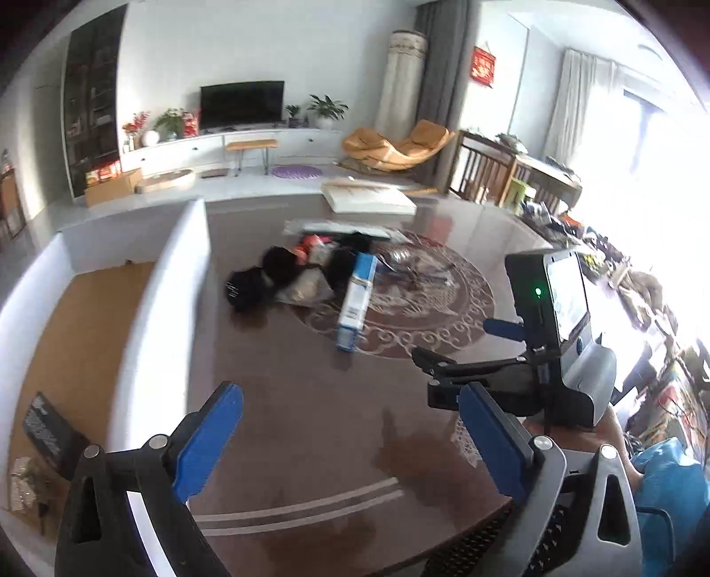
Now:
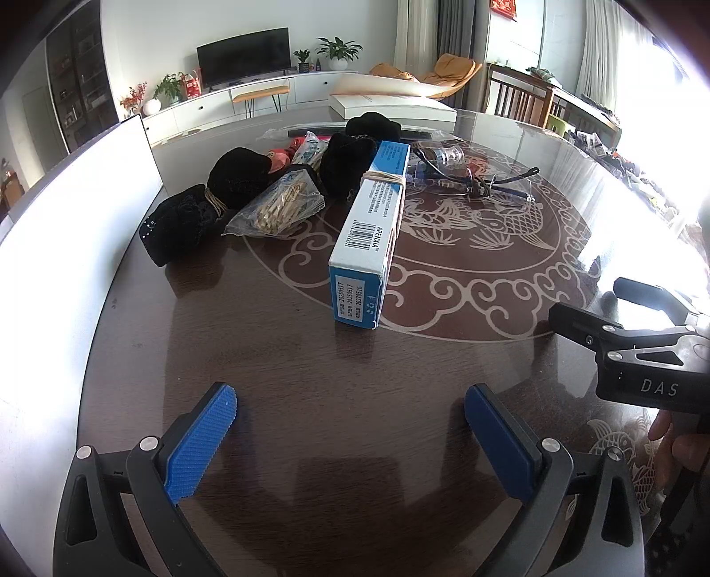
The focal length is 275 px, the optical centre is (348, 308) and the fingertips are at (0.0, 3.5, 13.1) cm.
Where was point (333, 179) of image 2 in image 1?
[334, 277]
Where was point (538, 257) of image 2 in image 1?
[444, 319]
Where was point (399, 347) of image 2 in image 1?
[362, 360]
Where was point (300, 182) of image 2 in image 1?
[319, 279]
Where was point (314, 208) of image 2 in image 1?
[327, 295]
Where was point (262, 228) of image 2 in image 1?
[298, 301]
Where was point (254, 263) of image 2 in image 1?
[290, 317]
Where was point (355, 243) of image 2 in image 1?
[348, 316]
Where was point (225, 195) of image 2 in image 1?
[274, 277]
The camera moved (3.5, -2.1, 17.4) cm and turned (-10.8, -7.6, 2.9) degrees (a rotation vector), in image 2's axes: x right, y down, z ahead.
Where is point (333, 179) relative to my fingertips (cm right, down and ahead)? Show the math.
Match in image 1: (334, 277)
Lens distortion: too large to triangulate
Depth by eye ~ 16.9 cm
Right of the camera ~ -1.0 cm
Down from the camera ~ -8.6 cm
Offset = (right, down, depth) - fingertips = (-1.0, -8.6, 16.9) - (0.0, 3.5, 13.1) = (-1.0, -12.1, 3.8) cm
Between the fingers? no
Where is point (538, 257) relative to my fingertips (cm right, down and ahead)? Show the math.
Match in image 1: (444, 319)
Lens distortion: too large to triangulate
Depth by eye ~ 17.2 cm
Right of the camera ~ 14.7 cm
Down from the camera ~ -3.9 cm
Offset = (right, down, depth) - fingertips = (14.7, -3.9, 17.2) - (0.0, 3.5, 13.1) = (14.7, -7.4, 4.1) cm
Between the fingers? no
